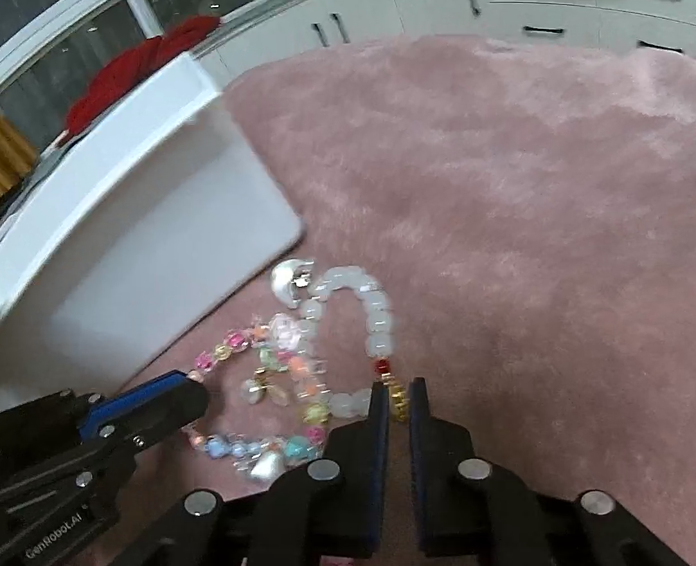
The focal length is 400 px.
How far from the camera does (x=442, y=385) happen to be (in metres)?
0.138

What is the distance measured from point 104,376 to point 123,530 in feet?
0.306

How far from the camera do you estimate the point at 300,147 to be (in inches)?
10.22

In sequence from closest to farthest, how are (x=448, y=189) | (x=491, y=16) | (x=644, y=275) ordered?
(x=644, y=275) → (x=448, y=189) → (x=491, y=16)

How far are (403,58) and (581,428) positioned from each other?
280mm

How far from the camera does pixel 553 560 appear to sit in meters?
0.047

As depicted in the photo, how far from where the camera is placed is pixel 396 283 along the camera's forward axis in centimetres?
16.9

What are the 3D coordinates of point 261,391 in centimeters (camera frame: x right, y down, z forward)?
(-4.0, 4.9, 17.4)

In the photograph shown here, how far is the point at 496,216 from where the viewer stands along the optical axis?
158 millimetres

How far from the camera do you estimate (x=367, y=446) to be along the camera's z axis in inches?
3.45

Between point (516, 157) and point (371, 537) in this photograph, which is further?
point (516, 157)

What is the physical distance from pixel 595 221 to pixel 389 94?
0.562ft

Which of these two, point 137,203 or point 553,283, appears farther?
point 137,203

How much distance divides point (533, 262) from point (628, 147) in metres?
0.082

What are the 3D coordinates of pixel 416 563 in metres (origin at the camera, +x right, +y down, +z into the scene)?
(0.020, 0.093, 0.106)

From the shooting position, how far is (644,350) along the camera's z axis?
0.096 m

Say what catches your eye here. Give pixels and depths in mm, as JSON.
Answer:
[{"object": "plush pink blanket", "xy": [625, 249], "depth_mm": 118}]

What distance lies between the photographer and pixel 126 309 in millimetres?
188
